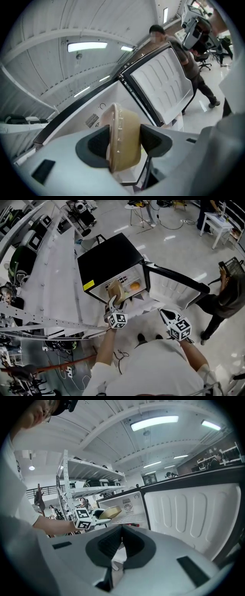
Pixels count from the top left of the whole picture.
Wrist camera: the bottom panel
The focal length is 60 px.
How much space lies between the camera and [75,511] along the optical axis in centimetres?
21.4

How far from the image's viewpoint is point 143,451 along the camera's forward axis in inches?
84.96

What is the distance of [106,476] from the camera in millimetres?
1685

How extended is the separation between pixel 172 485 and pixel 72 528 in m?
0.452

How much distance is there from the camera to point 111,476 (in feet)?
5.807

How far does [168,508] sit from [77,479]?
157.9 centimetres

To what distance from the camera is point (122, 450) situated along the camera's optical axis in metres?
1.984

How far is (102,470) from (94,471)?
17.6 cm

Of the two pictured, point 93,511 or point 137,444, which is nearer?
point 93,511

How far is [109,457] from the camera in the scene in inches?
87.87

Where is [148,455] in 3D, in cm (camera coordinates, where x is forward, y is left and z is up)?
(257.2, -140.9, 227.5)

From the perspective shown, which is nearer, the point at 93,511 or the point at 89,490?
the point at 93,511

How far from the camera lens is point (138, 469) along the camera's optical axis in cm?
411.5

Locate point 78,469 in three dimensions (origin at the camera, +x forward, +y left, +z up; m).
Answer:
(0.784, 0.736, 0.477)

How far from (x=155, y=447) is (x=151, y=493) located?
10.106 feet

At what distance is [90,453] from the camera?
146.7cm

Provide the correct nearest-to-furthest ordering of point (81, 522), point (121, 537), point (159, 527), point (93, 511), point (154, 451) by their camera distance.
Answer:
1. point (121, 537)
2. point (81, 522)
3. point (159, 527)
4. point (93, 511)
5. point (154, 451)
